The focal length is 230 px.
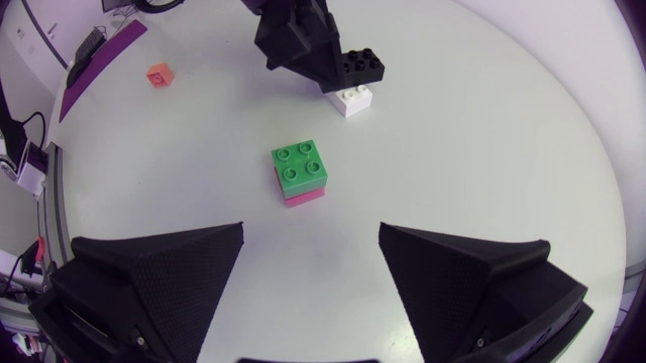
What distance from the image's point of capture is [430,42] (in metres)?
0.273

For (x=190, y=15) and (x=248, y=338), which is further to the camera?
(x=190, y=15)

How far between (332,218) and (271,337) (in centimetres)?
11.1

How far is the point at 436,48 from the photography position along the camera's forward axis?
268mm

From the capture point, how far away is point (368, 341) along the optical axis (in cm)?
13.7

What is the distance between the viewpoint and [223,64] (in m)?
0.272

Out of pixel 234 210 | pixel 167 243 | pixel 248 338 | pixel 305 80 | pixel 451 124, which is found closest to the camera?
pixel 167 243

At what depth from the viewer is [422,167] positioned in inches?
7.63

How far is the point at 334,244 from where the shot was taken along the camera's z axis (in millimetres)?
172

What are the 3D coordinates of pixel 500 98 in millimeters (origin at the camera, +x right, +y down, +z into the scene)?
(255, -98, 228)

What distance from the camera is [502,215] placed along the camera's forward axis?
168 millimetres

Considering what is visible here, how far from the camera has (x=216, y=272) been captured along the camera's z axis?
0.083 meters

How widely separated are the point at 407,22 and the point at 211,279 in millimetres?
409

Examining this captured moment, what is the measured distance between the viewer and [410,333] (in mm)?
136

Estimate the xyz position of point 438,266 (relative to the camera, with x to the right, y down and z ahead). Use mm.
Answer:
(41, 32, 63)

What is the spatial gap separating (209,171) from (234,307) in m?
0.125

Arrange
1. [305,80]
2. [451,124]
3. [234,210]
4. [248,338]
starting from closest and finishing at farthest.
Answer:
[248,338]
[234,210]
[451,124]
[305,80]

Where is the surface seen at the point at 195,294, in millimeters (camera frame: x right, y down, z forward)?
(-42, 44, 65)

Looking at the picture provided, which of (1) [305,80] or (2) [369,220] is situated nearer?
(2) [369,220]

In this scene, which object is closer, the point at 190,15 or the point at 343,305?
the point at 343,305

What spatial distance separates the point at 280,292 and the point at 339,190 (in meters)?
0.097

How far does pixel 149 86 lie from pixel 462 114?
0.436 metres
